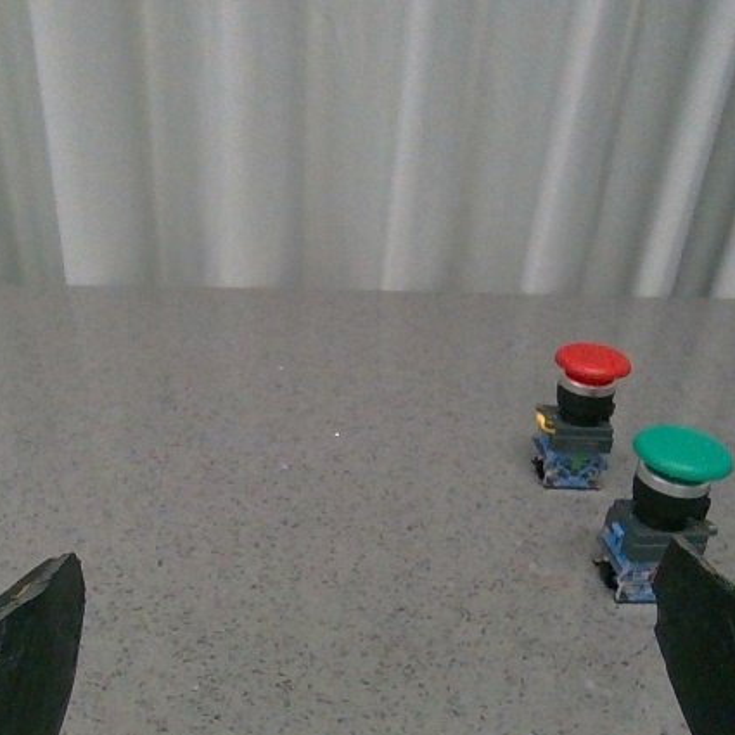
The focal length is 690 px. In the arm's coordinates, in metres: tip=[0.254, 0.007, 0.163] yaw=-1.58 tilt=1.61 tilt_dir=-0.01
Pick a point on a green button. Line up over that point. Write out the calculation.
Green button: at (666, 505)
Where the gripper would land: below the image
Error right in the image ~ 0.148 m
Error up in the image ~ 0.155 m
Image right, in the arm's axes = (cos(yaw), sin(yaw)) = (cos(-1.58), sin(-1.58)) = (-0.009, -1.000)
Image up, in the arm's axes = (-sin(yaw), cos(yaw)) = (1.000, -0.009)
Move = error right * image right + error up * image up = 0.148 * (-0.009, -1.000) + 0.155 * (1.000, -0.009) = (0.154, -0.149) m
Target = tip + move = (0.254, 0.007) + (0.154, -0.149) = (0.408, -0.142) m
Distance to move = sqrt(0.154**2 + (-0.149)**2) = 0.214 m
Lined up to begin with (within 0.02 m)? 0.214 >= 0.02, so no
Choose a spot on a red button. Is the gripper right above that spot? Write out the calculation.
Red button: at (583, 414)
Where the gripper would land: below the image
Error right in the image ~ 0.149 m
Error up in the image ~ 0.248 m
Image right, in the arm's axes = (cos(yaw), sin(yaw)) = (cos(-1.58), sin(-1.58)) = (-0.009, -1.000)
Image up, in the arm's axes = (-sin(yaw), cos(yaw)) = (1.000, -0.009)
Move = error right * image right + error up * image up = 0.149 * (-0.009, -1.000) + 0.248 * (1.000, -0.009) = (0.247, -0.151) m
Target = tip + move = (0.254, 0.007) + (0.247, -0.151) = (0.501, -0.144) m
Distance to move = sqrt(0.247**2 + (-0.151)**2) = 0.289 m
Lined up (within 0.02 m)? 0.289 >= 0.02, so no
